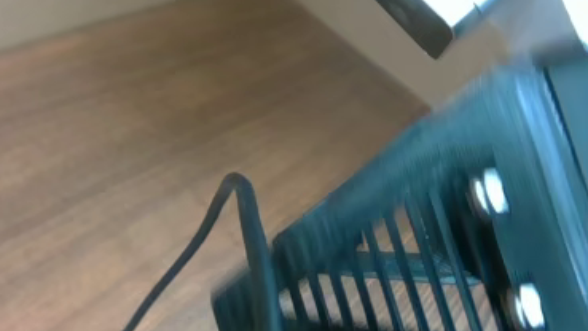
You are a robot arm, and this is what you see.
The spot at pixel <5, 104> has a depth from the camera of 57.0 cm.
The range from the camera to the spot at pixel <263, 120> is 71.7 cm.
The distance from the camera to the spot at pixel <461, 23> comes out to 14.9 cm.
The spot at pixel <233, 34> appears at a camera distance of 82.2 cm.
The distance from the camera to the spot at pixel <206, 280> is 52.5 cm.
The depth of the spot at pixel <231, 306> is 11.6 cm.
